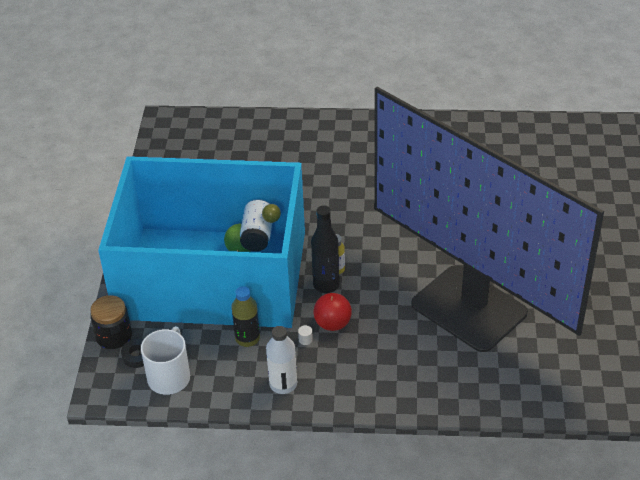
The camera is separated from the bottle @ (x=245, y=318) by 2.6 meters.
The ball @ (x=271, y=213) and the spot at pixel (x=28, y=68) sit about 2.1 meters from each other.
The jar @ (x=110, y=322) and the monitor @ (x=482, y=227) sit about 0.8 meters from each other.
